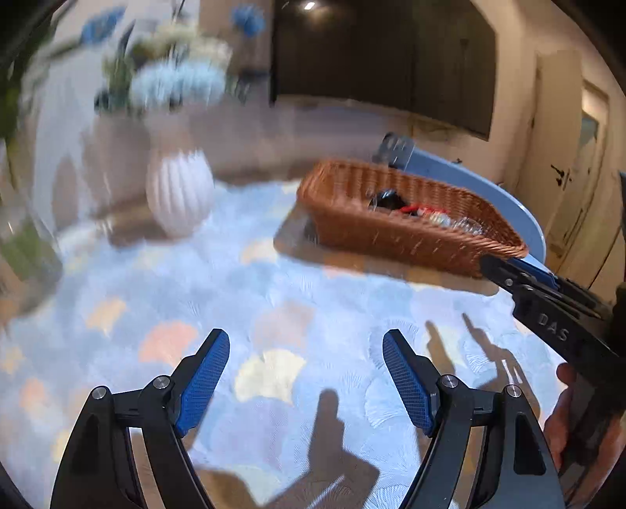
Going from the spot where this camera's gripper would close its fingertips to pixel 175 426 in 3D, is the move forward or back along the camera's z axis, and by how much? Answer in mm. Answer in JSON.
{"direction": "back", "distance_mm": 75}

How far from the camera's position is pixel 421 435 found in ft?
0.410

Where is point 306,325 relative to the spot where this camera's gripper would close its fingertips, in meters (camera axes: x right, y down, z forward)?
(-0.001, 0.014, 0.069)

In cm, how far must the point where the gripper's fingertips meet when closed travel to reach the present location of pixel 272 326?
7.5

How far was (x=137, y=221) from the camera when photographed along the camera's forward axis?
302 millimetres

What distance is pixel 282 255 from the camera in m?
0.269

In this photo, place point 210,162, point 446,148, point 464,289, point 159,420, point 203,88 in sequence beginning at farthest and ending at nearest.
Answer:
point 446,148
point 210,162
point 464,289
point 203,88
point 159,420

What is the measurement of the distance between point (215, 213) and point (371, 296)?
24.9cm

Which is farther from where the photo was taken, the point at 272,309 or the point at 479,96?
the point at 479,96

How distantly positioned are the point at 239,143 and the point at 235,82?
0.115m

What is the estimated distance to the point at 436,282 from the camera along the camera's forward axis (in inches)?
9.67

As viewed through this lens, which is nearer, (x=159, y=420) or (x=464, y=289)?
(x=159, y=420)

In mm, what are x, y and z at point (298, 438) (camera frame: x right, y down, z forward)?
(-7, 110, 128)

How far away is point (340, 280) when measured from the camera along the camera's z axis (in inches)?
9.56

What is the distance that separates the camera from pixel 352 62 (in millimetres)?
278

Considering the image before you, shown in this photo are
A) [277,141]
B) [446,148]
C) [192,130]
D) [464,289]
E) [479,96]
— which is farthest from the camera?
[446,148]

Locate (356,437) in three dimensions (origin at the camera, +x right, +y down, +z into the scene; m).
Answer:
(0.032, 0.112, 0.129)

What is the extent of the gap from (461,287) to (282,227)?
0.238 meters

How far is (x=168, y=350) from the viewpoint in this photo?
169mm

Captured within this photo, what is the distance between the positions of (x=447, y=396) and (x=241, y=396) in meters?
0.135

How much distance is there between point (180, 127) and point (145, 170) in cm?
16.0

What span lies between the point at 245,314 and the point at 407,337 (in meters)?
0.142

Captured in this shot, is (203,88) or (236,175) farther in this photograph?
(236,175)

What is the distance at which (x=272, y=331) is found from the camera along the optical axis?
0.193 meters

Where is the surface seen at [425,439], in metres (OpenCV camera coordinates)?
(0.082, 0.120, 0.123)

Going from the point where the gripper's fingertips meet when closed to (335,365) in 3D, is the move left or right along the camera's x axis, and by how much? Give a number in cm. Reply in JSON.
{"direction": "right", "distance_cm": 2.0}

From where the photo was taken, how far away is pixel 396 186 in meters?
0.359
